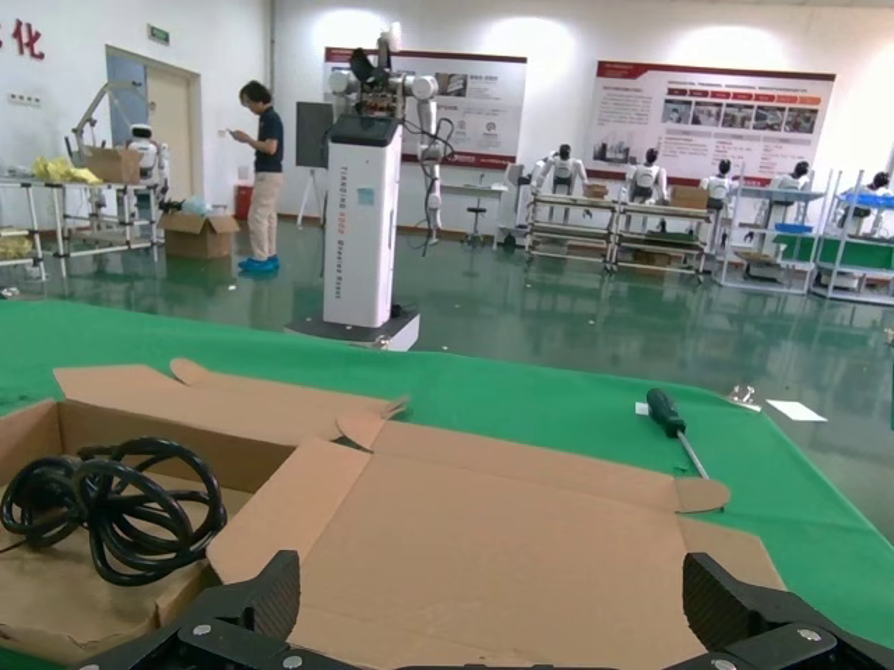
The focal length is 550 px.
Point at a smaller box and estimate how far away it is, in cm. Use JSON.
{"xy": [687, 196], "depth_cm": 592.5}
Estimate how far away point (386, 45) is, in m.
2.522
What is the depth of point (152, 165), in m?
5.058
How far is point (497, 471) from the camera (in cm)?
42.3
